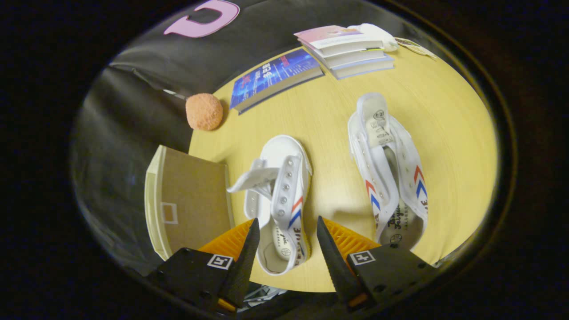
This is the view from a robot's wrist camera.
The surface at (x=362, y=212) is less than 100mm from camera, true? (Y/N) Answer: N.
Please identify which of the surface at (x=239, y=62) and the surface at (x=261, y=73) is nearest the camera. Answer: The surface at (x=261, y=73).
Is the surface at (x=272, y=254) farther from the camera than the surface at (x=200, y=165), or is it the other way around? Answer: The surface at (x=200, y=165).
Quick one: depth of the surface at (x=296, y=214) in millimetres? Answer: ~152mm.
Estimate the distance from the camera to the surface at (x=375, y=257). Answer in millimetres. Answer: ~56mm.
